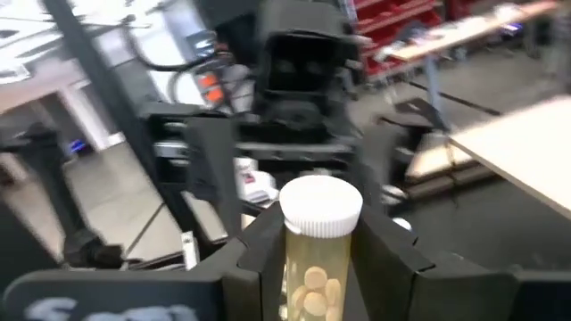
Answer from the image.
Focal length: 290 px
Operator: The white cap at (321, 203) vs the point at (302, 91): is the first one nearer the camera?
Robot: yep
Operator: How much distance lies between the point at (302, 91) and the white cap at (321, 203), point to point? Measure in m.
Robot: 0.12
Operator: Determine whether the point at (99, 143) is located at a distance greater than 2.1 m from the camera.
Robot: yep
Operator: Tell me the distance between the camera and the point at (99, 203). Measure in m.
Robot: 3.87
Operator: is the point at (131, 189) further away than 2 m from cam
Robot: yep
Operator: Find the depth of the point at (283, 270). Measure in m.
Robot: 0.09
